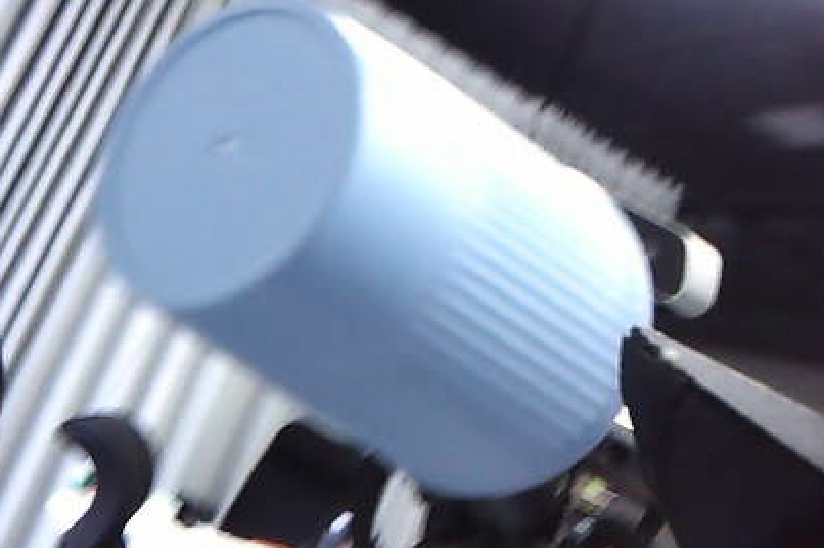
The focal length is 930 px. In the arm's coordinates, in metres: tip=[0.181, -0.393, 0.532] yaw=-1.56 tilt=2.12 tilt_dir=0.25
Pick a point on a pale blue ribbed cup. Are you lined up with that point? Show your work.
Pale blue ribbed cup: pixel (342, 254)
Spot straight below the gripper: (313, 362)
Gap right in the image ≈ -0.001 m
Gap up in the image ≈ 0.002 m
Image right, in the arm's axes = (cos(yaw), sin(yaw)) = (cos(-1.56), sin(-1.56)) = (0.011, -1.000)
Image up, in the arm's axes = (-sin(yaw), cos(yaw)) = (1.000, 0.011)
Move = gap right * image right + gap up * image up = -0.001 * (0.011, -1.000) + 0.002 * (1.000, 0.011) = (0.002, 0.001) m
Target = tip + move = (0.181, -0.393) + (0.002, 0.001) = (0.183, -0.392) m
Length of the move = sqrt(0.002^2 + 0.001^2) = 0.002 m
Lined up (within 0.02 m)? 0.002 < 0.02, so yes
